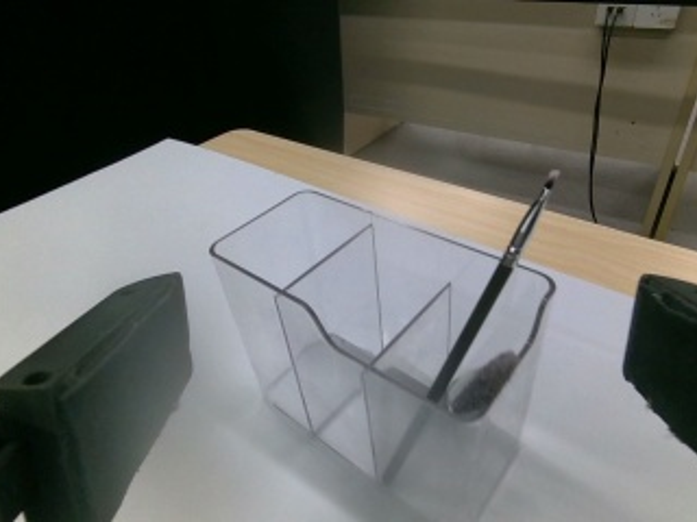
**Question:** What's farther from the viewpoint: the thin brush at (497, 283) or the holder at (340, 327)?
**Answer:** the holder

**Question:** Pixel (545, 227) and pixel (689, 205): which is further from the camera?
**Answer:** pixel (689, 205)

**Question:** Estimate the distance that separates pixel (301, 70) and the thin brush at (497, 283).
**Answer:** 1117 millimetres

**Question:** Say whether pixel (271, 301) is located less than 400 millimetres from the camera that shot this. Answer yes or no.
**Answer:** yes

**Question:** Pixel (691, 268) and pixel (301, 70): which is further from the camera?
**Answer:** pixel (301, 70)

**Question:** What depth would a depth sensor at the camera report for pixel (44, 483)?
**Answer:** 61 millimetres

